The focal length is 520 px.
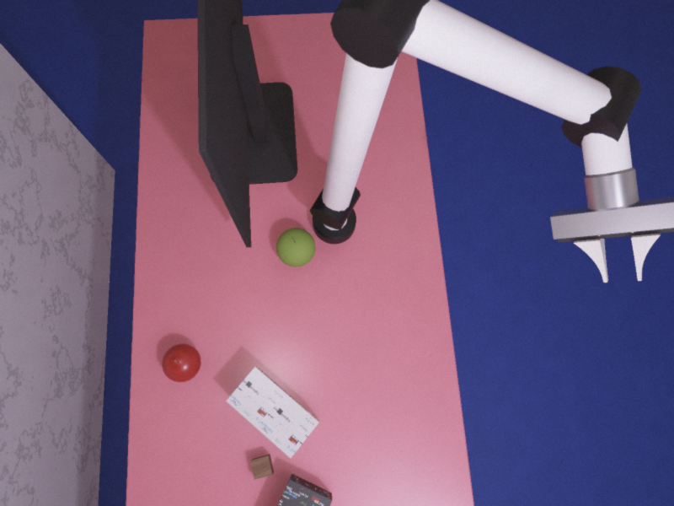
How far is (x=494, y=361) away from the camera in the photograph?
5.453ft

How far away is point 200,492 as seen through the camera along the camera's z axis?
0.865 m

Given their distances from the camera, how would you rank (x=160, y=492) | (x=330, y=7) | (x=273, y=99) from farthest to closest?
(x=330, y=7)
(x=273, y=99)
(x=160, y=492)

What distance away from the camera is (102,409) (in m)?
1.590

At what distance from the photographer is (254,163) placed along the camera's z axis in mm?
1020

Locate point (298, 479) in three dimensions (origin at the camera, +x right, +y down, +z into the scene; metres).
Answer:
(-0.062, 0.367, 0.847)

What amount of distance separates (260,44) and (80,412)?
1.093 m

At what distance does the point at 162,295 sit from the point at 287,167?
33.7cm

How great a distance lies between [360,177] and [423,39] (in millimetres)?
594

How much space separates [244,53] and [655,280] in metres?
1.596

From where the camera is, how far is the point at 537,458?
158.5 cm

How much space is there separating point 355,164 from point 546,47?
1.663m

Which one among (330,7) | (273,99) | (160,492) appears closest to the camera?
(160,492)

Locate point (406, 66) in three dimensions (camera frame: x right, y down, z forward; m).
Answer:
(0.146, -0.393, 1.100)

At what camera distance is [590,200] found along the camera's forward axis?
0.604m

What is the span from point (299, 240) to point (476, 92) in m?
1.298

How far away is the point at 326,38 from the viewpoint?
3.656ft

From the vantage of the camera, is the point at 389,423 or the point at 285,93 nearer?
the point at 389,423

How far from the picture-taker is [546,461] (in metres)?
1.583

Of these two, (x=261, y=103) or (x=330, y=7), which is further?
(x=330, y=7)

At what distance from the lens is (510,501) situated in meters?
1.550

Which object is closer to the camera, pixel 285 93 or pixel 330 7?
pixel 285 93

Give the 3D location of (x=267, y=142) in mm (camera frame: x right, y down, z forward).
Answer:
(-137, -218, 1029)
